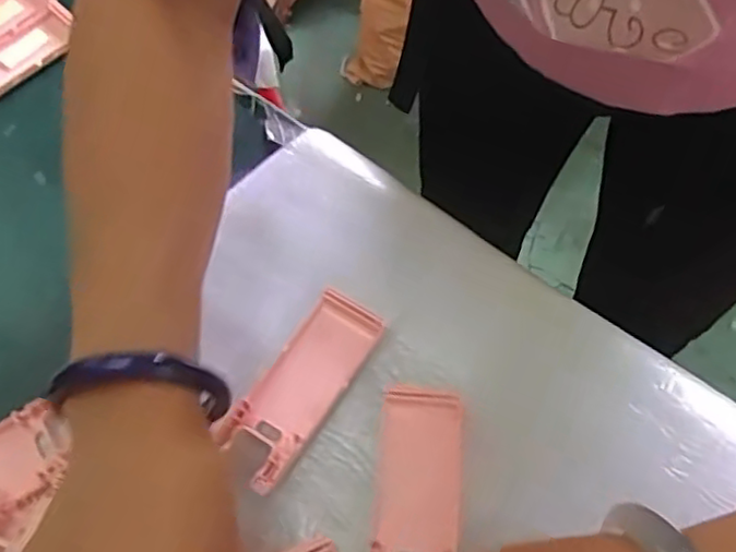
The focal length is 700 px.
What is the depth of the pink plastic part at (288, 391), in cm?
35.7
